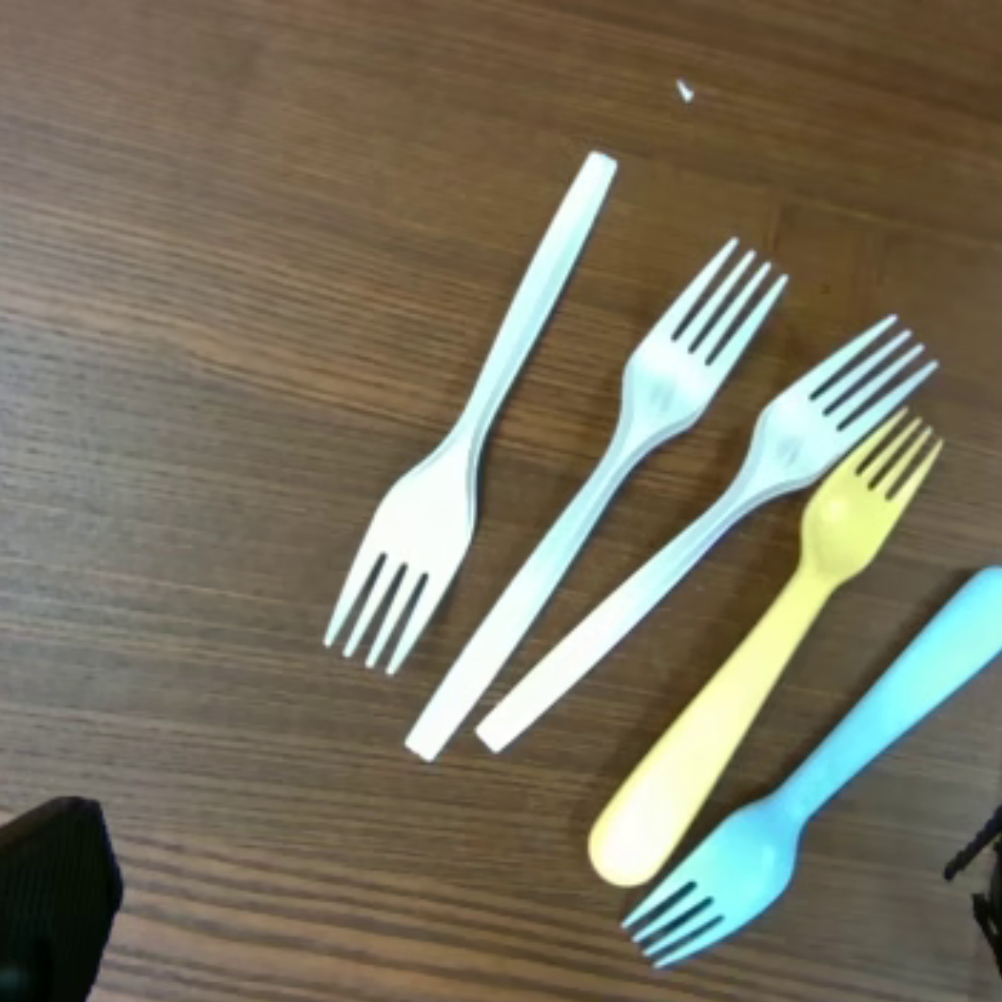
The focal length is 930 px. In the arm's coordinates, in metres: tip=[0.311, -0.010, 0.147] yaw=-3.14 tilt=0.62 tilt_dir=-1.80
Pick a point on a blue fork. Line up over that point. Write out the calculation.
Blue fork: pixel (732, 874)
Going straight down, the gripper lands at: (452, 725)
Offset right in the image ≈ 0.076 m
Offset up in the image ≈ -0.038 m
Image right, in the arm's axes = (cos(yaw), sin(yaw)) = (cos(-3.14), sin(-3.14)) = (-1.000, -0.002)
Image up, in the arm's axes = (-sin(yaw), cos(yaw)) = (0.002, -1.000)
Move = offset right × image right + offset up × image up = 0.076 × (-1.000, -0.002) + (-0.038) × (0.002, -1.000) = (-0.076, 0.038) m
New position = tip + move = (0.311, -0.010) + (-0.076, 0.038) = (0.235, 0.028) m
Length of the move = √((-0.076)² + 0.038²) = 0.085 m
Lined up already (within 0.02 m)? 0.085 ≥ 0.02, so no
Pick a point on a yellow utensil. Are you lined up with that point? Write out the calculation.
Yellow utensil: pixel (872, 486)
Going straight down, the gripper lands at: (452, 725)
Offset right in the image ≈ 0.125 m
Offset up in the image ≈ 0.072 m
Image right, in the arm's axes = (cos(yaw), sin(yaw)) = (cos(-3.14), sin(-3.14)) = (-1.000, -0.002)
Image up, in the arm's axes = (-sin(yaw), cos(yaw)) = (0.002, -1.000)
Move = offset right × image right + offset up × image up = 0.125 × (-1.000, -0.002) + 0.072 × (0.002, -1.000) = (-0.125, -0.072) m
New position = tip + move = (0.311, -0.010) + (-0.125, -0.072) = (0.186, -0.082) m
Length of the move = √((-0.125)² + (-0.072)²) = 0.144 m
Lined up (within 0.02 m)? 0.144 ≥ 0.02, so no
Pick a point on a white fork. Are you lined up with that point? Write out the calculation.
White fork: pixel (686, 355)
Going straight down, the gripper lands at: (452, 725)
Offset right in the image ≈ 0.066 m
Offset up in the image ≈ 0.108 m
Image right, in the arm's axes = (cos(yaw), sin(yaw)) = (cos(-3.14), sin(-3.14)) = (-1.000, -0.002)
Image up, in the arm's axes = (-sin(yaw), cos(yaw)) = (0.002, -1.000)
Move = offset right × image right + offset up × image up = 0.066 × (-1.000, -0.002) + 0.108 × (0.002, -1.000) = (-0.066, -0.108) m
New position = tip + move = (0.311, -0.010) + (-0.066, -0.108) = (0.245, -0.118) m
Length of the move = √((-0.066)² + (-0.108)²) = 0.127 m
Lined up (within 0.02 m)? 0.127 ≥ 0.02, so no
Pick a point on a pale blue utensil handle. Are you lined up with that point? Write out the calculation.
Pale blue utensil handle: pixel (986, 615)
Going straight down, the gripper lands at: (452, 725)
Offset right in the image ≈ 0.158 m
Offset up in the image ≈ 0.033 m
Image right, in the arm's axes = (cos(yaw), sin(yaw)) = (cos(-3.14), sin(-3.14)) = (-1.000, -0.002)
Image up, in the arm's axes = (-sin(yaw), cos(yaw)) = (0.002, -1.000)
Move = offset right × image right + offset up × image up = 0.158 × (-1.000, -0.002) + 0.033 × (0.002, -1.000) = (-0.158, -0.033) m
New position = tip + move = (0.311, -0.010) + (-0.158, -0.033) = (0.153, -0.043) m
Length of the move = √((-0.158)² + (-0.033)²) = 0.161 m
Lined up (within 0.02 m)? 0.161 ≥ 0.02, so no
